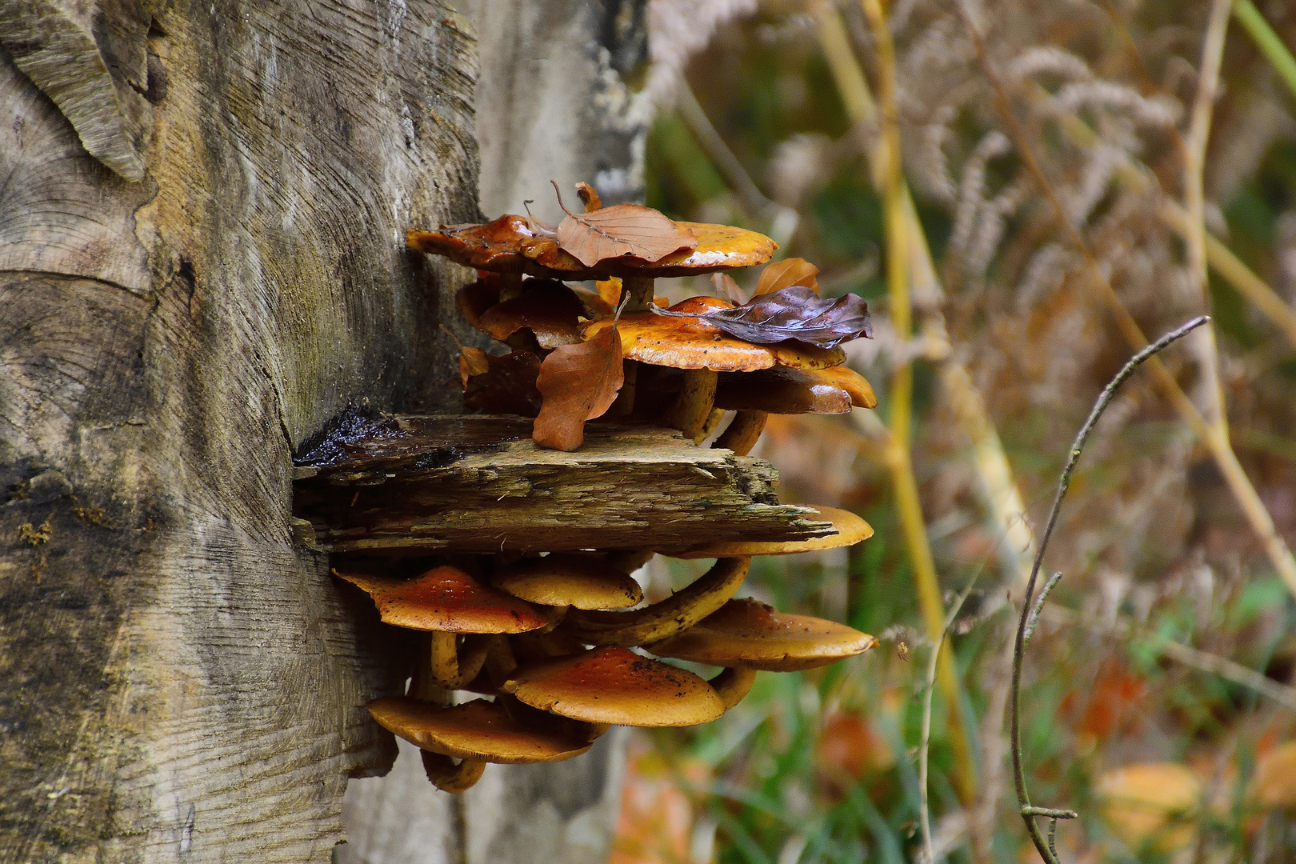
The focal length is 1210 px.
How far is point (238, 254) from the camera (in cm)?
29.6
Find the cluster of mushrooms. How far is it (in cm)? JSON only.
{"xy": [587, 598], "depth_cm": 29.7}
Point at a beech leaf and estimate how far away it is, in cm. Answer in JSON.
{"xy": [788, 319], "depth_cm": 30.6}
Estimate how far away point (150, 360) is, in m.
0.272
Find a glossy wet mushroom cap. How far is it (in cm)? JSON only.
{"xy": [559, 263], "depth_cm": 30.8}
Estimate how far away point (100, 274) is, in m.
0.265
